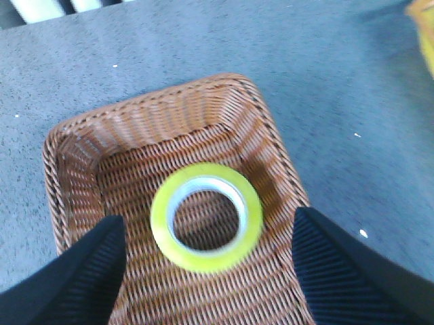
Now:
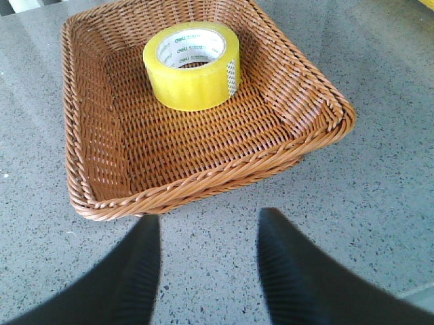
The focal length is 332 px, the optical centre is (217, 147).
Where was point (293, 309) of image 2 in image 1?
on the gripper
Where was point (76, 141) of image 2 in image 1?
out of view
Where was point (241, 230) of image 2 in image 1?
out of view
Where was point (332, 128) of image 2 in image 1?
out of view
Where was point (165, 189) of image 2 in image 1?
out of view
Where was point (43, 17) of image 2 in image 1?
[4, 58]
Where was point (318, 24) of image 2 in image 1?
[337, 131]
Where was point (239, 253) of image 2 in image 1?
out of view
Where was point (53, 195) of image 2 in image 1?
out of view
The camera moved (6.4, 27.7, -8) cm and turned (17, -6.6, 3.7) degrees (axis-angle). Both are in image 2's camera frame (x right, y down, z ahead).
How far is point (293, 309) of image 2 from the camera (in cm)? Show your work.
Same point in image 1: it moves with the camera, so can't triangulate
Estimated depth ≈ 7.7 cm
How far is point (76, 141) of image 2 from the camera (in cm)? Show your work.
Same point in image 1: out of view, so can't triangulate
Estimated depth ≈ 29.4 cm
